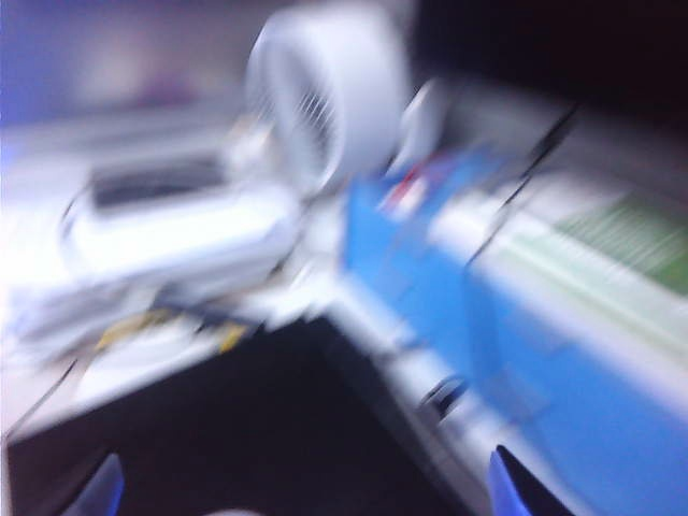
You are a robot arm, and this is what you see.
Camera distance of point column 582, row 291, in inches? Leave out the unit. 12.6
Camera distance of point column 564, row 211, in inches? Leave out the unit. 16.3
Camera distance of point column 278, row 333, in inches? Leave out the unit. 16.7
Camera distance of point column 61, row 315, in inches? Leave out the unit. 19.2
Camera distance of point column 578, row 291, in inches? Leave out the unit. 12.6
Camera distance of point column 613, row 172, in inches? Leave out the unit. 17.8
